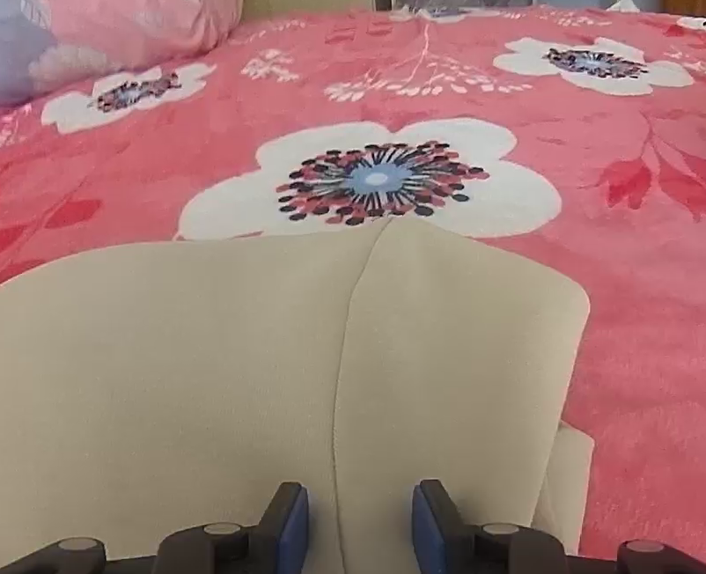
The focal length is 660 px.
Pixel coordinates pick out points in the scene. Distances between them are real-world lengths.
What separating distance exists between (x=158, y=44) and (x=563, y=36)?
22.77 inches

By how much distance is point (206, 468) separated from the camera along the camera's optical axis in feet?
0.48

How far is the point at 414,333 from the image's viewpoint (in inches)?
6.60

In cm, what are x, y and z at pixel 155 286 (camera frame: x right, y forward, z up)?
(-6.5, 21.1, 0.1)

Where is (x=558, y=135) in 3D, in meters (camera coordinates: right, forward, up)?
(0.159, 0.489, 0.121)

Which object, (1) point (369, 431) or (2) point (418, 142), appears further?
(2) point (418, 142)

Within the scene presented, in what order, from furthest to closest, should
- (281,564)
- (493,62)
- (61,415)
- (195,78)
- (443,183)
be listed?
(195,78) → (493,62) → (443,183) → (61,415) → (281,564)

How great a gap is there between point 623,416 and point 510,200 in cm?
19.9

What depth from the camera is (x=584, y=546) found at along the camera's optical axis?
173 mm

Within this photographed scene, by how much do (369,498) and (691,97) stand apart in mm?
603

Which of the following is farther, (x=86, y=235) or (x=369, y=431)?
(x=86, y=235)

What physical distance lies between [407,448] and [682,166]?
1.265 ft

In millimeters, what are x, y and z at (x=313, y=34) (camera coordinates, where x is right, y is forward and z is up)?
(-61, 980, 396)

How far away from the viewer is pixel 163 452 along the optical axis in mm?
151

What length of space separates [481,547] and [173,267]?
0.514 ft

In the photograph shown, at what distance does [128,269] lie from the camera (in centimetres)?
22.3

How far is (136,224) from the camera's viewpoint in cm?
43.2

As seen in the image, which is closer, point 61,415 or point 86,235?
point 61,415

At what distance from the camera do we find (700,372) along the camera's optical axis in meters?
0.24

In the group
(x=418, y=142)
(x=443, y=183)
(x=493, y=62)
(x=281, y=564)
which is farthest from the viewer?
(x=493, y=62)

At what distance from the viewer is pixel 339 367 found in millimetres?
163

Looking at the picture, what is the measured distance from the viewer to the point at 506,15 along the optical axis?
1.03 metres

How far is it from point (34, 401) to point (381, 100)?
1.595 ft
